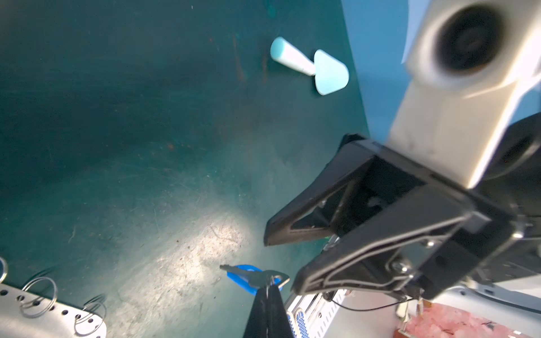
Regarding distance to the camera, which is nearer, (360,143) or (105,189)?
(360,143)

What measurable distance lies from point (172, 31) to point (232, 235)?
0.23 metres

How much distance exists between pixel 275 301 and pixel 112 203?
17.7cm

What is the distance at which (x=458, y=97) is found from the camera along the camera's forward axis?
0.274ft

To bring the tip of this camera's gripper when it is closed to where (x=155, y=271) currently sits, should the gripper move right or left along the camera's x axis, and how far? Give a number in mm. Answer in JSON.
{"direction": "left", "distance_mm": 115}

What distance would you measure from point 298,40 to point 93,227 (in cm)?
37.7

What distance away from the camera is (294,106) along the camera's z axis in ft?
1.06

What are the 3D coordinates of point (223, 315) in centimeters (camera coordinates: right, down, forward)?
(-5.6, 15.6, 24.6)

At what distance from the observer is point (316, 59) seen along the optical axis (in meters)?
0.34

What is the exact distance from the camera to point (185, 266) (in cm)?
21.6

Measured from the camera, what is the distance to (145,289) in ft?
0.63

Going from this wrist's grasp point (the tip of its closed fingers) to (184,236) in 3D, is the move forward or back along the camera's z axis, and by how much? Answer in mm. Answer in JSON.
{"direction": "forward", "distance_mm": 121}

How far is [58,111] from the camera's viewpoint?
15.3 cm

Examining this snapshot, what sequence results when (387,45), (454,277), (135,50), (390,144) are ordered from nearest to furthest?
(454,277), (390,144), (135,50), (387,45)

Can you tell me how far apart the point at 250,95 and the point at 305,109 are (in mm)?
118

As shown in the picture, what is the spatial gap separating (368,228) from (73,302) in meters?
0.23

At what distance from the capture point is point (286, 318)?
2.83 inches

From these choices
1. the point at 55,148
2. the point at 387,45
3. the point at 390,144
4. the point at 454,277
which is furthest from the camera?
the point at 387,45

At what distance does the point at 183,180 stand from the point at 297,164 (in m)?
0.19

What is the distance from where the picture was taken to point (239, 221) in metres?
0.26

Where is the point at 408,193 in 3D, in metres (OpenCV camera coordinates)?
(0.072, 0.003, 0.096)

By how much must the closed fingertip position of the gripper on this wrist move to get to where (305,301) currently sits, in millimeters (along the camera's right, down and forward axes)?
(71, 144, 249)

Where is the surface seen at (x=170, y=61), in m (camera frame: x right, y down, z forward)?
(-0.103, -0.126, 0.203)

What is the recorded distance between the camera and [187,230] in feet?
0.71

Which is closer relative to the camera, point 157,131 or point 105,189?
point 105,189

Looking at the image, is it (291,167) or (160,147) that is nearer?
(160,147)

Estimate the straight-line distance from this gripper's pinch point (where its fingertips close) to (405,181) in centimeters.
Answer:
9.4
